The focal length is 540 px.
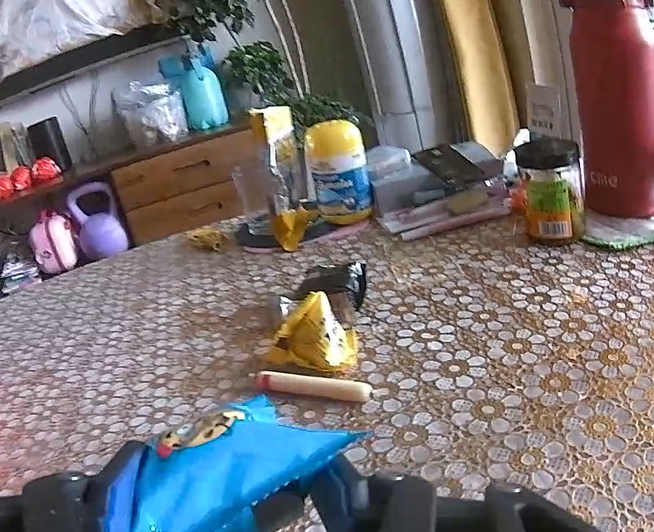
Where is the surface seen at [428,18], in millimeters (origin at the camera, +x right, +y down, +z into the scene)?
(335, -762, 1535)

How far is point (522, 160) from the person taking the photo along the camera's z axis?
0.448m

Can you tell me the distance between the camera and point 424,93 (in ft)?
5.320

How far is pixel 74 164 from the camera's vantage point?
71.39 inches

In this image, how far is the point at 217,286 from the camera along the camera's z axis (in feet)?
1.692

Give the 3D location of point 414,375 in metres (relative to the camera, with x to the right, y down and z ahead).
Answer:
(0.056, 0.066, 0.331)

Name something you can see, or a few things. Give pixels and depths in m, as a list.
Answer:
- blue snack packet [220, 496]: 0.105 m

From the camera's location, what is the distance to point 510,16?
55.76 inches

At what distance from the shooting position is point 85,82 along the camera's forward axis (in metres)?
1.744

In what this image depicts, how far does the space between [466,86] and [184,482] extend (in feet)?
5.194

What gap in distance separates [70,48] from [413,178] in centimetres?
147.9

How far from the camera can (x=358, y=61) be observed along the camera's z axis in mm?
1763

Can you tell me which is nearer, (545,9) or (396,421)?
(396,421)

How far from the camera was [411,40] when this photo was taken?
5.103 ft

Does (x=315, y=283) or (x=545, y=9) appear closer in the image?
(x=315, y=283)

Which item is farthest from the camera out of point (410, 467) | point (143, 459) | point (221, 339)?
point (221, 339)

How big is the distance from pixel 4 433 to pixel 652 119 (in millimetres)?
626

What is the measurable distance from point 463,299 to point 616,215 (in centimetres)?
21.2
